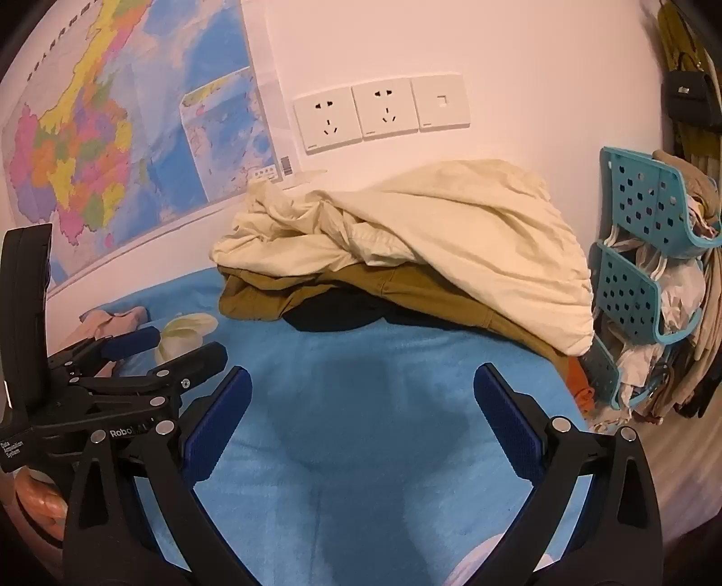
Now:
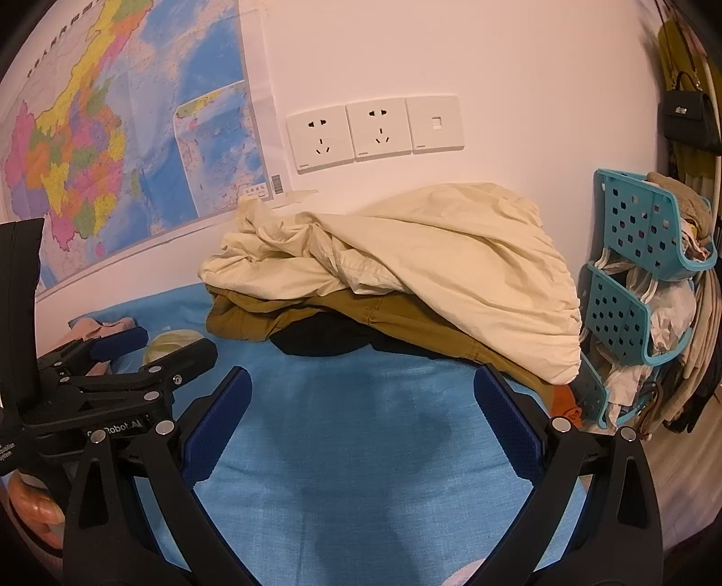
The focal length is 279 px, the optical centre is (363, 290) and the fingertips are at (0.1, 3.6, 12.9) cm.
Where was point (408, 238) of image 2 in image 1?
[419, 210]
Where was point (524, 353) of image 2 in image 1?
[538, 321]
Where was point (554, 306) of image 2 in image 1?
[566, 275]
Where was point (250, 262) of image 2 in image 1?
[261, 241]
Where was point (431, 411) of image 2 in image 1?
[446, 385]
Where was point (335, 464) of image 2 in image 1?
[346, 448]
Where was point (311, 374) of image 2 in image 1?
[323, 352]
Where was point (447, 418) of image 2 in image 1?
[461, 391]
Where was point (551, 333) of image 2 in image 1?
[564, 302]
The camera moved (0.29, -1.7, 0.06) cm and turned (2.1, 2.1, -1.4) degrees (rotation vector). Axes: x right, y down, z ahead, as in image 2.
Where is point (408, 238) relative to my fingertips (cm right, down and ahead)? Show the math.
In image 1: (419, 210)
Lens distortion: too large to triangulate
Depth ≈ 27.3 cm
Right of the camera = (x - centre x) · depth / focal length = (408 - 363) · 27.3 / 279 = 4.4 cm
Down from the camera = (y - centre y) · depth / focal length = (238 - 290) · 27.3 / 279 = -5.1 cm
From the fingertips = (right, down, depth) - fingertips = (4.4, -5.1, 27.3) - (0.1, 3.6, 12.9) = (4.3, -8.7, 14.4) cm
Is that point where the fingertips would close? no
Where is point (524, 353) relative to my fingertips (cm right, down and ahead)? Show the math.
In image 1: (538, 321)
Lens distortion: too large to triangulate
Depth ≈ 22.1 cm
Right of the camera ≈ 14.8 cm
Down from the camera ≈ 5.8 cm
From the fingertips = (right, down, depth) - fingertips = (14.8, 5.8, 22.1) - (0.1, 3.6, 12.9) = (14.7, 2.2, 9.2) cm
Is that point where the fingertips would close? no
